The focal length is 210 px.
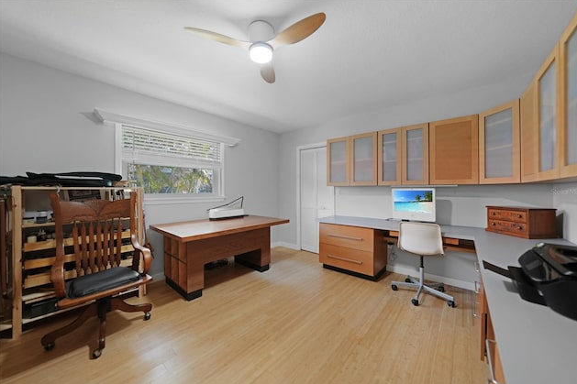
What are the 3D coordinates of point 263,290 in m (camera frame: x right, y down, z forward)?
(-0.29, 1.16, 2.51)

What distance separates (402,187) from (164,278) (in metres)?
3.41

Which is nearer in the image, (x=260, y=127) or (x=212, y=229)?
(x=212, y=229)

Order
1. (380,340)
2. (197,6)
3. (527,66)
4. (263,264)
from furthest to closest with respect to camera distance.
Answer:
(263,264)
(527,66)
(380,340)
(197,6)

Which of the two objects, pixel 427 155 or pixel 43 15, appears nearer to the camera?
pixel 43 15

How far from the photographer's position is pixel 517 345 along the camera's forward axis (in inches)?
23.9

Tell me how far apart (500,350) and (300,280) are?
2.34 m

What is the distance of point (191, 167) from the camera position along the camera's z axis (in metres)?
3.19

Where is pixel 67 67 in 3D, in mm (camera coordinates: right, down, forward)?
(-2182, -1232, 2117)

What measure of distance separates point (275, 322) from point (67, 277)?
1789 millimetres

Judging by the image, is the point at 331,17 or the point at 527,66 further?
the point at 527,66

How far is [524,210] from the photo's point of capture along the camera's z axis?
179 centimetres

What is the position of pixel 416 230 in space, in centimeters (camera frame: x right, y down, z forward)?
(135, 41, 224)

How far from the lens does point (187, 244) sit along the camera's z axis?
7.49 feet

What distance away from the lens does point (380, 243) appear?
2.80m

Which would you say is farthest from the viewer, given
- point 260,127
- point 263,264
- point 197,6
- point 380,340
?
point 260,127

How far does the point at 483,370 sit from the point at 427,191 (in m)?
1.69

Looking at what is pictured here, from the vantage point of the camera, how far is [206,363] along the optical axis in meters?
1.48

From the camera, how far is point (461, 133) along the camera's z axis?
2.31 m

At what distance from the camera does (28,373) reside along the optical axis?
1.39m

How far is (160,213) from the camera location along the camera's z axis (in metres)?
2.85

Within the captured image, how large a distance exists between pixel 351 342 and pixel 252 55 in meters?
2.35

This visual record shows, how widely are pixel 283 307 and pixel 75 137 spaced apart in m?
2.79
